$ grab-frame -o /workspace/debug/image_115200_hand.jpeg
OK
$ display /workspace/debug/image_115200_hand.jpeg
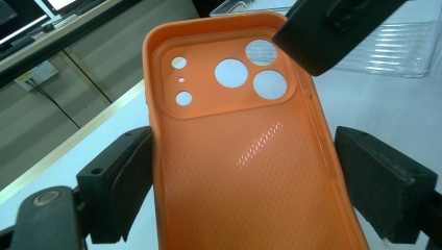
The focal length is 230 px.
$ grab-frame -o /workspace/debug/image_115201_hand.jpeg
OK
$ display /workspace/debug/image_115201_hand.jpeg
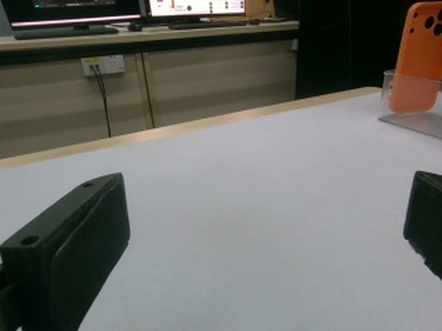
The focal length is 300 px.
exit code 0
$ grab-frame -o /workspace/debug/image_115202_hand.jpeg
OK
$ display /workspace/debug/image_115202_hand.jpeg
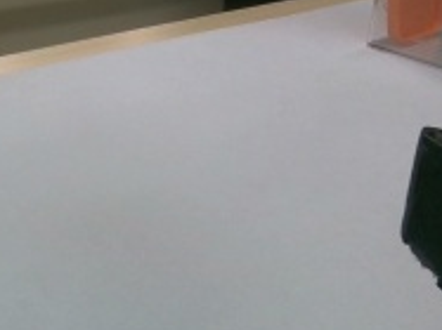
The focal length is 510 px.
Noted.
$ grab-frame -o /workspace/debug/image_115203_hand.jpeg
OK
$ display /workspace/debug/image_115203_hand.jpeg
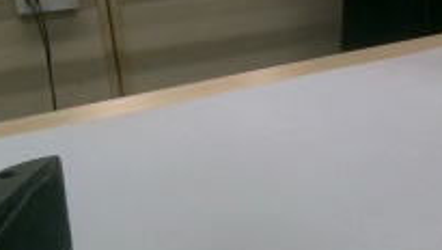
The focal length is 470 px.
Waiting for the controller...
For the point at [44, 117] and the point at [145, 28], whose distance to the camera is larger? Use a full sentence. Of the point at [44, 117] and the point at [145, 28], the one with the larger depth is the point at [145, 28].
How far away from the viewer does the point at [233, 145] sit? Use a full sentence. The point at [233, 145] is at a depth of 359 millimeters.
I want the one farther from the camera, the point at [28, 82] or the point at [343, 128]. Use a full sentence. Of the point at [28, 82] and the point at [343, 128], the one sitting further away is the point at [28, 82].
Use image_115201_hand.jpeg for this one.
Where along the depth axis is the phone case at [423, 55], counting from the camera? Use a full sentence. Seen from the camera, the phone case at [423, 55] lies at a depth of 414 millimeters.
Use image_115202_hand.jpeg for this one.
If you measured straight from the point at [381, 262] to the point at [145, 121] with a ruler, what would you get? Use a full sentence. From the point at [381, 262] to the point at [145, 121] it is 168 millimeters.
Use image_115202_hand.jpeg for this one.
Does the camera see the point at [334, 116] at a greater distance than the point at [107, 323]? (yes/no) Yes
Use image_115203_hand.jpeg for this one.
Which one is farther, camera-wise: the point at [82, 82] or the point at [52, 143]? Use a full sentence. Of the pair the point at [82, 82] and the point at [52, 143], the one farther out is the point at [82, 82].
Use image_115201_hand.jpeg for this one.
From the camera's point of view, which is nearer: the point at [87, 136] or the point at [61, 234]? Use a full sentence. Of the point at [61, 234] and the point at [87, 136], the one nearer the lens is the point at [61, 234].
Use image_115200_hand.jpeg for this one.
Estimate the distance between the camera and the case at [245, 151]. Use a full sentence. The case at [245, 151] lies at roughly 90 millimeters from the camera.
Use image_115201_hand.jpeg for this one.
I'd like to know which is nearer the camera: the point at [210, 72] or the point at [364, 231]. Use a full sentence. When the point at [210, 72] and the point at [364, 231] are compared by distance to the camera, the closer is the point at [364, 231].
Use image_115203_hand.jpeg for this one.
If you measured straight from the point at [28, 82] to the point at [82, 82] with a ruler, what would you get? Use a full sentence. The actual distance between the point at [28, 82] and the point at [82, 82] is close to 158 millimeters.
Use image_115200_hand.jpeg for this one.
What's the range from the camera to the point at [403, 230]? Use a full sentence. Looking through the camera, the point at [403, 230] is about 61 millimeters away.
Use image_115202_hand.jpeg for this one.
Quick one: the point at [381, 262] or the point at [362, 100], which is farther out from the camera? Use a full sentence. Depth comparison of the point at [362, 100] and the point at [381, 262]: the farther is the point at [362, 100].
